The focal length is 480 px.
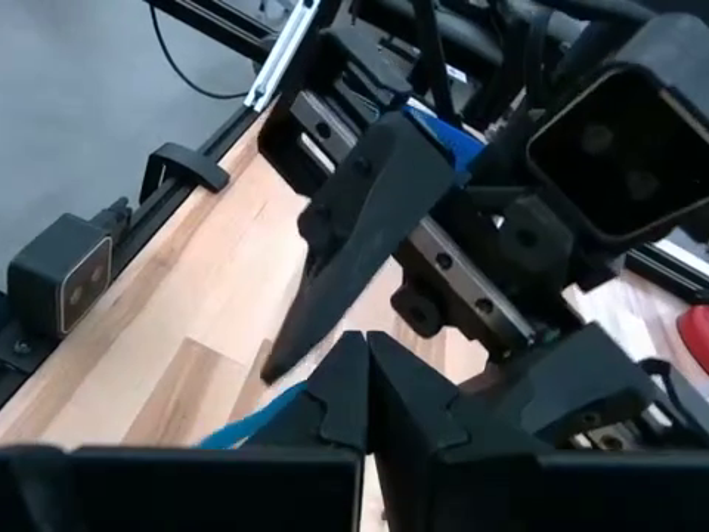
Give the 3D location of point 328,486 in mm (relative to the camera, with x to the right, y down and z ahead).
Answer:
(-2, 16, 35)

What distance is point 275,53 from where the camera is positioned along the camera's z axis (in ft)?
1.66

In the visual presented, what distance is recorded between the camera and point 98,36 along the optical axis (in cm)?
202.6

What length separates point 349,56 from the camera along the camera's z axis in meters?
0.15

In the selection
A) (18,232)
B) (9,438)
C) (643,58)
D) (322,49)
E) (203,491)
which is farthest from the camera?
(18,232)

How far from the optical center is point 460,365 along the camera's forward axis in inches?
14.97

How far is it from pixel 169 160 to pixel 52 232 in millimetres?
164

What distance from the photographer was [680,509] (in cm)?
3.8

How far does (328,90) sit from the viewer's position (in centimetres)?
16.9

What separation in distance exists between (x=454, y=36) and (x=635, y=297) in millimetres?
573

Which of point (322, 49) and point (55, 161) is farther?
point (55, 161)

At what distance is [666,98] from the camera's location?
0.13 m

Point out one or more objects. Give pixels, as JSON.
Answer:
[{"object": "blue band", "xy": [241, 430]}]

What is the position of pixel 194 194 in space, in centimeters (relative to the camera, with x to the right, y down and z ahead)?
(-12.6, -5.6, 36.9)

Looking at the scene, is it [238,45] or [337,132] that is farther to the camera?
[238,45]

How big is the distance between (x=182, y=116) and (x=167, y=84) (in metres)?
0.22

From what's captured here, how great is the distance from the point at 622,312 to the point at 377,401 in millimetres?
575

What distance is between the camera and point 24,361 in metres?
0.23
